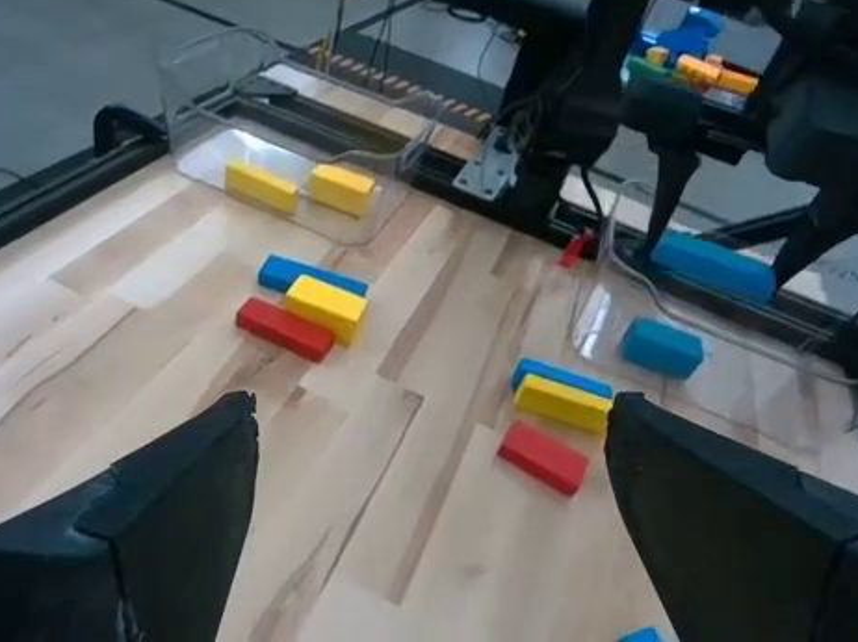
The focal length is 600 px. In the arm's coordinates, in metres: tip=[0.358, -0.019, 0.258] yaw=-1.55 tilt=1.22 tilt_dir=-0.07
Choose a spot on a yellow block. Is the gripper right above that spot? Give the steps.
Yellow block: pixel (320, 301)
Where the gripper would land: below the picture
Gap right in the picture ~ -0.007 m
Gap up in the picture ~ 0.297 m
Picture right, in the arm's axes = (cos(yaw), sin(yaw)) = (cos(-1.55), sin(-1.55)) = (0.021, -1.000)
Picture up, in the arm's axes = (-sin(yaw), cos(yaw)) = (1.000, 0.021)
Move = gap right * picture right + gap up * picture up = -0.007 * (0.021, -1.000) + 0.297 * (1.000, 0.021) = (0.297, 0.013) m
New position = tip + move = (0.358, -0.019) + (0.297, 0.013) = (0.655, -0.006) m
Distance to move = sqrt(0.297**2 + 0.013**2) = 0.297 m
Lined up (within 0.02 m)? 0.297 >= 0.02, so no
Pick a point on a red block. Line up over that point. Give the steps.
Red block: pixel (260, 318)
Where the gripper would land: below the picture
Gap right in the picture ~ -0.050 m
Gap up in the picture ~ 0.284 m
Picture right, in the arm's axes = (cos(yaw), sin(yaw)) = (cos(-1.55), sin(-1.55)) = (0.021, -1.000)
Picture up, in the arm's axes = (-sin(yaw), cos(yaw)) = (1.000, 0.021)
Move = gap right * picture right + gap up * picture up = -0.050 * (0.021, -1.000) + 0.284 * (1.000, 0.021) = (0.283, 0.056) m
New position = tip + move = (0.358, -0.019) + (0.283, 0.056) = (0.641, 0.037) m
Distance to move = sqrt(0.283**2 + 0.056**2) = 0.288 m
Already lined up (within 0.02 m)? 0.288 >= 0.02, so no
